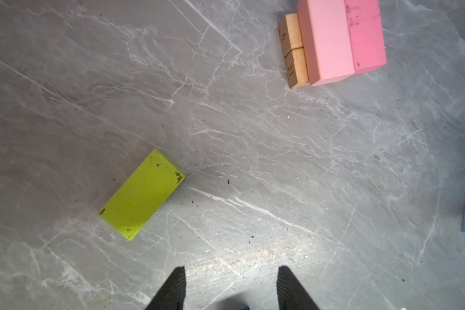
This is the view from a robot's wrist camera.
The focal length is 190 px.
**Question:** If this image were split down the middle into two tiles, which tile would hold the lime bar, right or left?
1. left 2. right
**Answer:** 1

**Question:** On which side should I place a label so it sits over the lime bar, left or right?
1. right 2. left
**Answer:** 2

